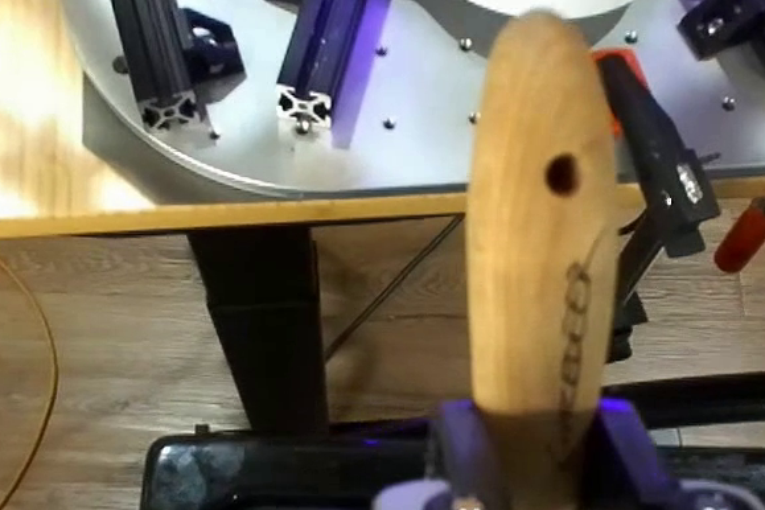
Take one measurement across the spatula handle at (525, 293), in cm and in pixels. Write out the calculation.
Physical size ≈ 2.3 cm
Opposite edges: (468, 289), (612, 301)
Size in the image = sqrt((612 - 468)^2 + (301 - 289)^2) = 144 px
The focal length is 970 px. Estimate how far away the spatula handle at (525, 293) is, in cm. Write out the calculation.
Distance from the camera = focal length * physical size / size in the image = 970 * 2.3 / 144 = 15.5 cm
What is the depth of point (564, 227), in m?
0.15
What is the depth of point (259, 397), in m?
0.86
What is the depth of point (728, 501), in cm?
13.2
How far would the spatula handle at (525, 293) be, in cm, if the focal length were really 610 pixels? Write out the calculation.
Distance from the camera = focal length * physical size / size in the image = 610 * 2.3 / 144 = 9.7 cm
